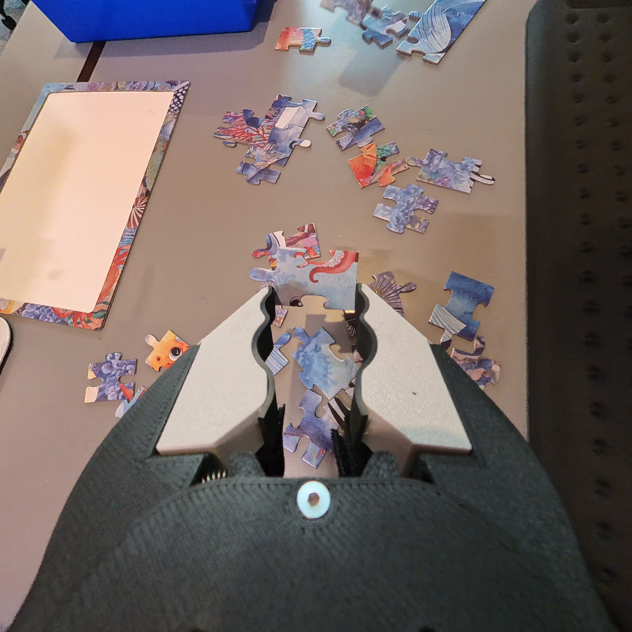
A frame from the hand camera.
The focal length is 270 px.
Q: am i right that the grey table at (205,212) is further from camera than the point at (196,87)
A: Nope.
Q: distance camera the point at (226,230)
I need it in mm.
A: The range from the camera to the point at (226,230) is 255 mm.
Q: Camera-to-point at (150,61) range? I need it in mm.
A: From the lens, the point at (150,61) is about 331 mm away.
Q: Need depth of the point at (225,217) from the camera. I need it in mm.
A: In camera coordinates, the point at (225,217) has a depth of 259 mm.
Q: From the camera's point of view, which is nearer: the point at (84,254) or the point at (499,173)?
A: Of the point at (84,254) and the point at (499,173), the shallower in depth is the point at (499,173).
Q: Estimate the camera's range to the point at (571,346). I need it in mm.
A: The depth of the point at (571,346) is 173 mm.
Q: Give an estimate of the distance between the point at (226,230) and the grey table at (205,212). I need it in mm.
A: The distance from the point at (226,230) to the grey table at (205,212) is 34 mm.
